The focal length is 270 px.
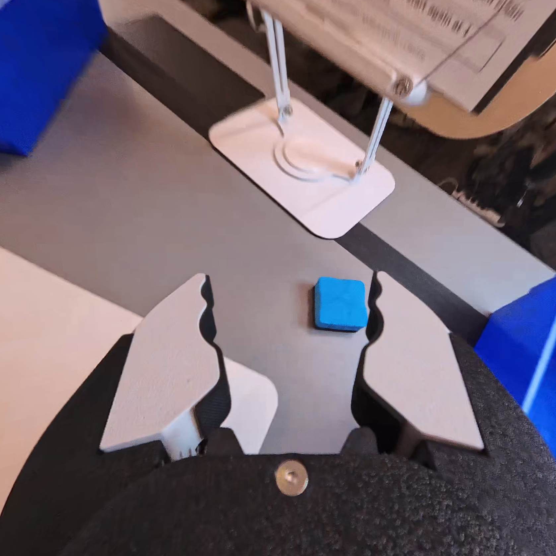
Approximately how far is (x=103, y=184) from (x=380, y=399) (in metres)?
0.352

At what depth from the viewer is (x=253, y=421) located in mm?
219

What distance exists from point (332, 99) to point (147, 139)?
1736 millimetres

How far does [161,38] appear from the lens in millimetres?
452

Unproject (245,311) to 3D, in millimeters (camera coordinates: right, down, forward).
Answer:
(-30, 34, 264)

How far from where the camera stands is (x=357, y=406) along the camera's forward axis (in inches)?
2.88

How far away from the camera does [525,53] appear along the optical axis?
0.507 ft

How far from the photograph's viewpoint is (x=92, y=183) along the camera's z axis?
1.014 ft

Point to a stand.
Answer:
(305,175)

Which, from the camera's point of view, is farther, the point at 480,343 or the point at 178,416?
the point at 480,343

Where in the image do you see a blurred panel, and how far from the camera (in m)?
(404, 22), 0.181 m

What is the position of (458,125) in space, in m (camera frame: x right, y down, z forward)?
(0.130, -0.108, 0.189)

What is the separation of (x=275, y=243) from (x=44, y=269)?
21.8cm

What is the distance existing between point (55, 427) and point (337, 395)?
0.218 metres

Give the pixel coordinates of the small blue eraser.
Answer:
(339, 305)

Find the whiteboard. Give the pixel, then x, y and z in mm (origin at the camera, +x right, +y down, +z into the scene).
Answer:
[35,317], at (-203, 34, 237)

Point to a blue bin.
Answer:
(31, 61)

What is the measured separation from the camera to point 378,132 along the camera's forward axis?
280 mm

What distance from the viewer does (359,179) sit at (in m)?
0.366

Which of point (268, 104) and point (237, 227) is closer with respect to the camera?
point (237, 227)

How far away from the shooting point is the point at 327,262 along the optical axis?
303 millimetres
